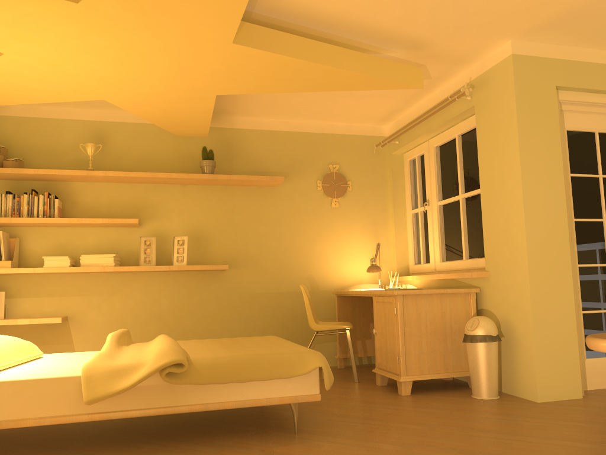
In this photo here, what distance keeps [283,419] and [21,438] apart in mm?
1417

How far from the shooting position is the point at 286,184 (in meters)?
5.13

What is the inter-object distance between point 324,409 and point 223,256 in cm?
200

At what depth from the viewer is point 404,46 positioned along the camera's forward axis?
3.64 metres

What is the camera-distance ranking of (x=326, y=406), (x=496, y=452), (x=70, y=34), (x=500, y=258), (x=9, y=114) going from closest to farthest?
(x=496, y=452) → (x=70, y=34) → (x=326, y=406) → (x=500, y=258) → (x=9, y=114)

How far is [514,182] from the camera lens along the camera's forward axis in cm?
354

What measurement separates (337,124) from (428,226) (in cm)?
139

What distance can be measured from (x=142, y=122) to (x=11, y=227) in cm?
144

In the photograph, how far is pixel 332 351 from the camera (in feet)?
16.6

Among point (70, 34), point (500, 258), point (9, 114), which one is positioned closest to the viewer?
point (70, 34)

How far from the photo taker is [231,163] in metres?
5.00

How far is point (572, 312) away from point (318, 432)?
190cm

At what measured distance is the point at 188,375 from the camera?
2525 mm

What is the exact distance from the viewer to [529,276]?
340 centimetres

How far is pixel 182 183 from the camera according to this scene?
4.80 metres

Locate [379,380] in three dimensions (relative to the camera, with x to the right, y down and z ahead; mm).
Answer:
(580, 1163, 4005)

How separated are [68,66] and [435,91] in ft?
9.46

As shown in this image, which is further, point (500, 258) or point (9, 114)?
point (9, 114)

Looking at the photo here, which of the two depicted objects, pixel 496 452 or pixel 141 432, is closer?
pixel 496 452

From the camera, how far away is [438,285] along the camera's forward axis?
4.48m

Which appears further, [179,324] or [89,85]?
[179,324]

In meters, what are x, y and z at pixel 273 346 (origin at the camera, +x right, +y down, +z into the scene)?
(-0.17, 0.69, 3.07)

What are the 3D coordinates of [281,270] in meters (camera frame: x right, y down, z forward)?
(-0.21, 0.41, 5.01)
